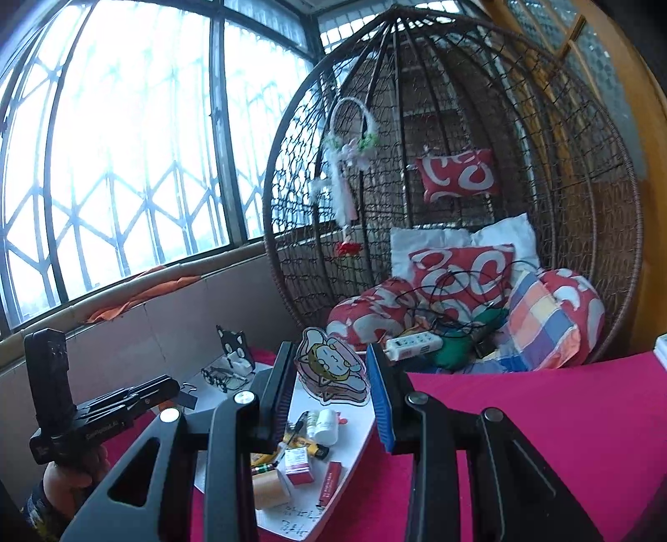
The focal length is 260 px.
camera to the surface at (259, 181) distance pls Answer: Around 111.6 centimetres
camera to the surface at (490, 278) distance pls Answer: Around 72.1 centimetres
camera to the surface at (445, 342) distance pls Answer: Around 54.9 centimetres
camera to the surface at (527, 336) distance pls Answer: Around 44.6 centimetres
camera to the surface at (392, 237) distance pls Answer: Around 96.4 centimetres
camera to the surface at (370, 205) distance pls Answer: Around 98.4 centimetres
